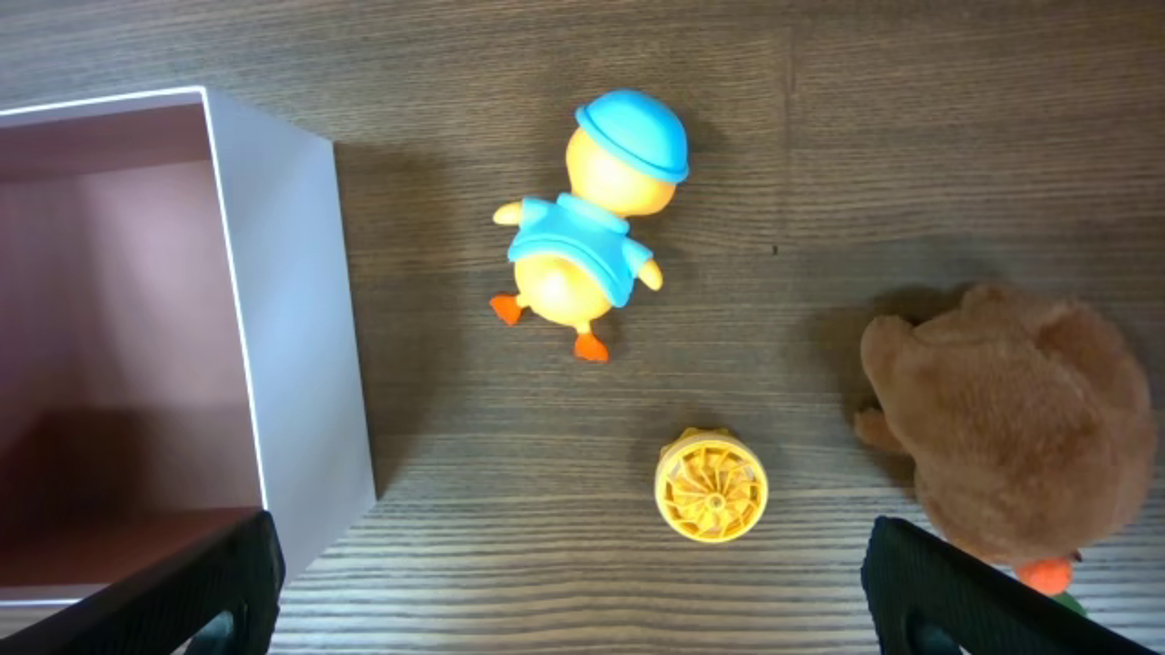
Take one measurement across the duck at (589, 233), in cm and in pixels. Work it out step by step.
Actual span ≈ 10.1 cm
Edges: (533, 311), (675, 115)
Span in the image = sqrt((675 - 533)^2 + (311 - 115)^2) = 242 px
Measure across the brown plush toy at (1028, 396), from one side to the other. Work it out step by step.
Actual span ≈ 9.9 cm
Edges: (921, 503), (1104, 321)
Span in the image = sqrt((1104 - 921)^2 + (503 - 321)^2) = 258 px
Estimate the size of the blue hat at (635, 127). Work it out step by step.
Actual span ≈ 4.6 cm
Edges: (593, 101), (687, 160)
Span in the image = sqrt((687 - 593)^2 + (160 - 101)^2) = 111 px
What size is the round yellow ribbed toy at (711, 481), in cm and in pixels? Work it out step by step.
Actual span ≈ 5.2 cm
Edges: (711, 430), (711, 541)
Span in the image = 541 - 430 = 111 px
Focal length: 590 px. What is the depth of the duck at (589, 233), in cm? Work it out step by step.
Distance = focal length * actual span / span in the image = 590 * 10.1 / 242 = 24.6 cm
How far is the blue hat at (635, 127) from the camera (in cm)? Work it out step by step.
Distance = focal length * actual span / span in the image = 590 * 4.6 / 111 = 24.5 cm
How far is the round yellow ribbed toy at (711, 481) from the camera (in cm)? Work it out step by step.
Distance = focal length * actual span / span in the image = 590 * 5.2 / 111 = 27.6 cm
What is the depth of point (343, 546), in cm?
31.6
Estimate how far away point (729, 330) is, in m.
0.29
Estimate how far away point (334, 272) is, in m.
0.29
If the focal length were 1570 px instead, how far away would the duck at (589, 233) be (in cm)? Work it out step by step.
Distance = focal length * actual span / span in the image = 1570 * 10.1 / 242 = 65.5 cm
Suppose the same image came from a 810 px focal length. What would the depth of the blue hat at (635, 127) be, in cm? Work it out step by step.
Distance = focal length * actual span / span in the image = 810 * 4.6 / 111 = 33.6 cm
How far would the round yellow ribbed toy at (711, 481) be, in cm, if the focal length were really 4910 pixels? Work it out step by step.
Distance = focal length * actual span / span in the image = 4910 * 5.2 / 111 = 230.0 cm
